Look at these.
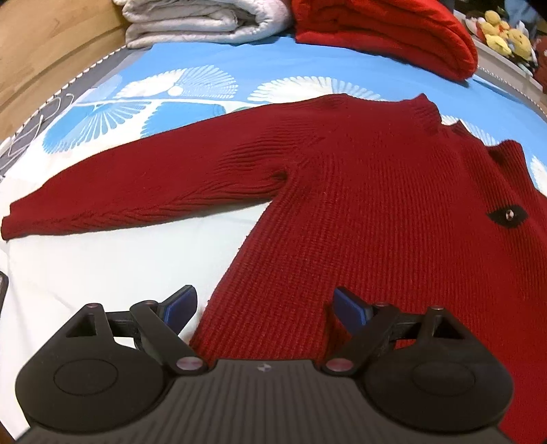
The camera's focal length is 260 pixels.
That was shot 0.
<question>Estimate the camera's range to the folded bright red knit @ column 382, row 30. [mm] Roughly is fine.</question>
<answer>486 mm.</answer>
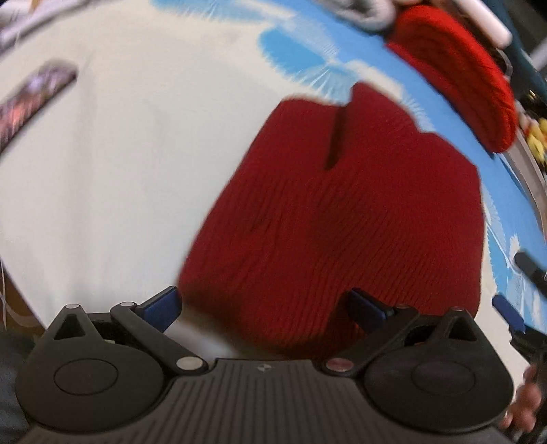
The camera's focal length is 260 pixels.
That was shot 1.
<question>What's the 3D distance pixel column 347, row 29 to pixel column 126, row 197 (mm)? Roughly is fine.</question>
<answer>714 mm.</answer>
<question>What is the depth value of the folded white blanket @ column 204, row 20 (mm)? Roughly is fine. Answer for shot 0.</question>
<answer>535 mm.</answer>
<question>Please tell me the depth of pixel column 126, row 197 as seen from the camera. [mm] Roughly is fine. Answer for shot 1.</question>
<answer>185 mm.</answer>
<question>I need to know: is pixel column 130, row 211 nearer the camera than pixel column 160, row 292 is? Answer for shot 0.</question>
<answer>No.</answer>
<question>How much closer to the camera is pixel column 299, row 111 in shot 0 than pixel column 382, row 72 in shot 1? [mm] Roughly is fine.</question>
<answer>147 mm.</answer>
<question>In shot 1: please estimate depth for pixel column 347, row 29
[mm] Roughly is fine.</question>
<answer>526 mm.</answer>
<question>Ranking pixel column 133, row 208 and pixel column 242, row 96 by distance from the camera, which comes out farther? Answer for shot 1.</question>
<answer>Pixel column 242, row 96.</answer>
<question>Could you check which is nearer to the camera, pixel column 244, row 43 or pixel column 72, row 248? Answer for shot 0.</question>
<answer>Pixel column 72, row 248.</answer>
